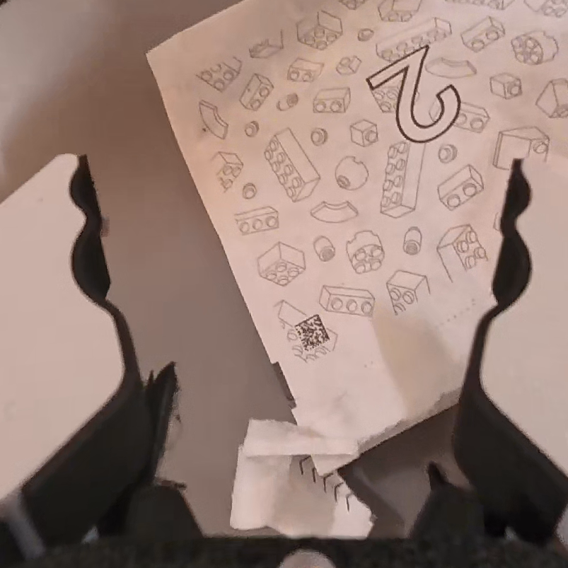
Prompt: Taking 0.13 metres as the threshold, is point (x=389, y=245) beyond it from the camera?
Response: Yes.

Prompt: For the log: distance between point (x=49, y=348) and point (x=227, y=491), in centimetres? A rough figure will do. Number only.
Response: 19

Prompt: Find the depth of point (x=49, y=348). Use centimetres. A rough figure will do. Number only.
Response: 8

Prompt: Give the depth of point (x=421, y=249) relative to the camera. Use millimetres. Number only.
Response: 213

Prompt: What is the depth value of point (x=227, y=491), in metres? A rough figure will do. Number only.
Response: 0.25

